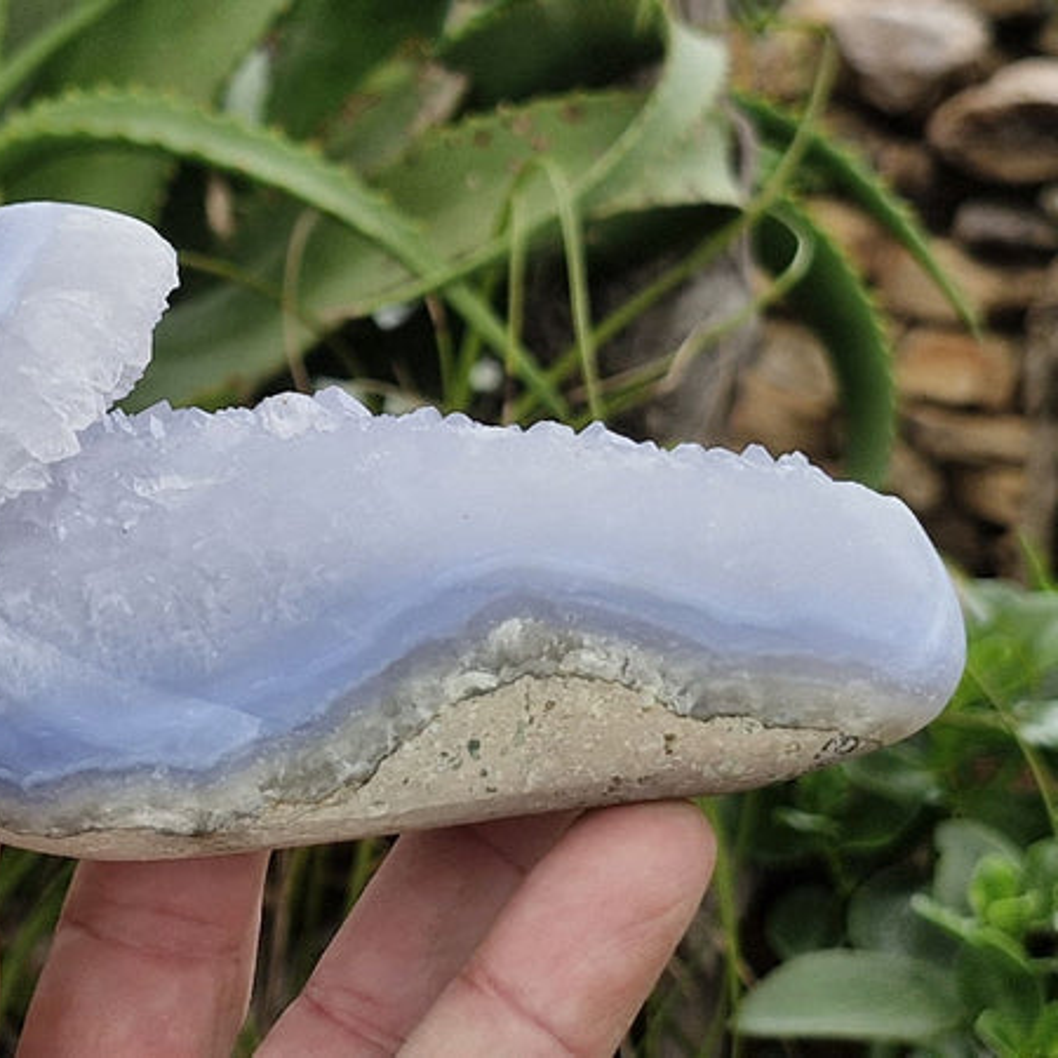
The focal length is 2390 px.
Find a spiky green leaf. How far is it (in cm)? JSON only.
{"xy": [840, 335], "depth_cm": 74.1}
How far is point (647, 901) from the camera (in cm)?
49.8
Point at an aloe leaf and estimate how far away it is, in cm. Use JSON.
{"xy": [445, 222], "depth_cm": 70.0}
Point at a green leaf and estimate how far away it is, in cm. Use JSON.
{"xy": [198, 146], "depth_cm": 61.7}
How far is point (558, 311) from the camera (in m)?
0.733
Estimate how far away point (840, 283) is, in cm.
72.1
